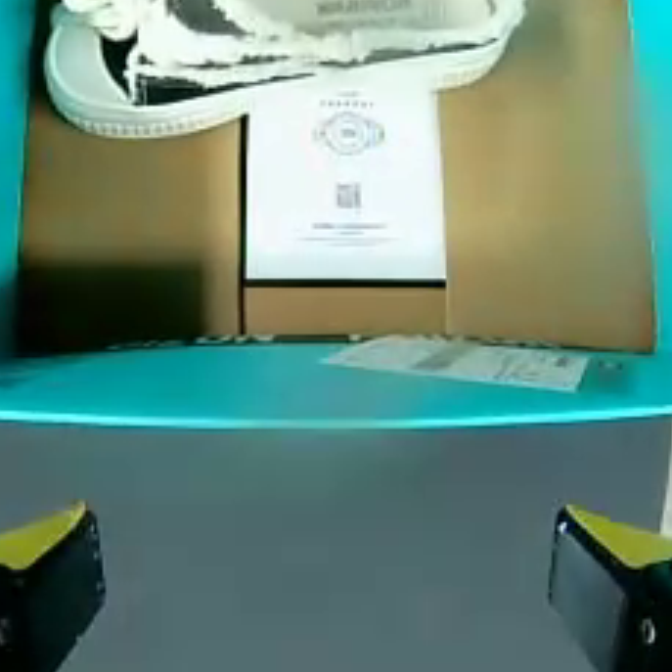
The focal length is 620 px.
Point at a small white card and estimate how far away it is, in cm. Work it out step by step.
Pixel: (341, 180)
Edges: (247, 187), (441, 187)
Apparent size = 441 − 247 = 194 px
Real size ≈ 11.2 cm
Distance from the camera = focal length × real size / apparent size = 620 × 11.2 / 194 = 35.8 cm
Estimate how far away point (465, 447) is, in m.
0.350
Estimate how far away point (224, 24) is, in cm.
26.8
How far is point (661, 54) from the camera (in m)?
0.314
